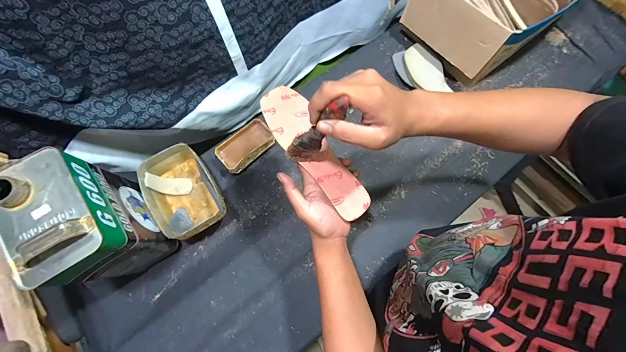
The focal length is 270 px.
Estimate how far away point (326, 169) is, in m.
0.406
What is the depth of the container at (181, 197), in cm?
56.6
